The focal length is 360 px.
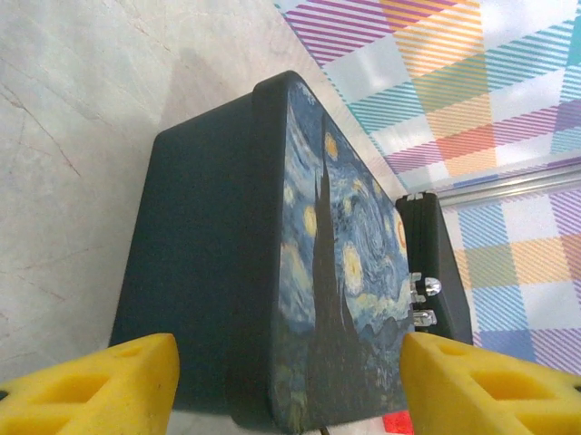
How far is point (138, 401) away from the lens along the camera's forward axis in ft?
0.230

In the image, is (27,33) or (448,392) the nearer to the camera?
(448,392)

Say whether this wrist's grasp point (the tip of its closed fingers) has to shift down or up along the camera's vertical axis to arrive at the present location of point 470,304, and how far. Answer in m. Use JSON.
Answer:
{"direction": "down", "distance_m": 0.149}

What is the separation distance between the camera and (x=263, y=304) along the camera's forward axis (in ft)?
0.328

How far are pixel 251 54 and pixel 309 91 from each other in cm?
14.5

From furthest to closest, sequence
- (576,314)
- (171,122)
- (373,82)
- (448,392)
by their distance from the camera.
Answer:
(576,314) > (373,82) > (171,122) > (448,392)

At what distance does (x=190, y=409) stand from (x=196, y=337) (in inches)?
0.81

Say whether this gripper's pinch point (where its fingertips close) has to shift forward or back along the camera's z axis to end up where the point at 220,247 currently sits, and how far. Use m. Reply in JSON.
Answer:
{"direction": "forward", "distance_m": 0.026}

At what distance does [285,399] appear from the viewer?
93mm

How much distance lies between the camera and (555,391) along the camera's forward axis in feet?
0.204

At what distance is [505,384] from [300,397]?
0.170 ft

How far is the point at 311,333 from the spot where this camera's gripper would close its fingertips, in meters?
0.021

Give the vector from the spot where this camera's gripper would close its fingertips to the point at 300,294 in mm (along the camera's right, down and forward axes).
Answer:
(4, -11, 18)

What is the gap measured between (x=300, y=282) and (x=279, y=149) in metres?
0.045

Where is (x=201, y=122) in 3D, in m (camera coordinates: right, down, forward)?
(-0.037, -0.042, 0.157)

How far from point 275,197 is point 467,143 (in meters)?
0.615

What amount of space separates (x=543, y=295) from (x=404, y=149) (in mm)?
410

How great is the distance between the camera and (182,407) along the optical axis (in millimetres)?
107

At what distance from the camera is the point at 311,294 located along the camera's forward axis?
0.384 ft

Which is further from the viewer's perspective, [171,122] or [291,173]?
[171,122]

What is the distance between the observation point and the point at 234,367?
0.318 ft

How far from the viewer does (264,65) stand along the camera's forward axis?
0.934 ft

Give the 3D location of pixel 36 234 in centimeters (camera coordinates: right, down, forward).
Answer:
(-8.3, 0.5, 11.8)

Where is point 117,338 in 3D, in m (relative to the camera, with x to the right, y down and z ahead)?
(-0.062, 0.044, 0.131)

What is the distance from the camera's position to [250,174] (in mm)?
124

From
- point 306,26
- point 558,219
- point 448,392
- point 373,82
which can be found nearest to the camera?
point 448,392

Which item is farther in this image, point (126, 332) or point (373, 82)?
point (373, 82)
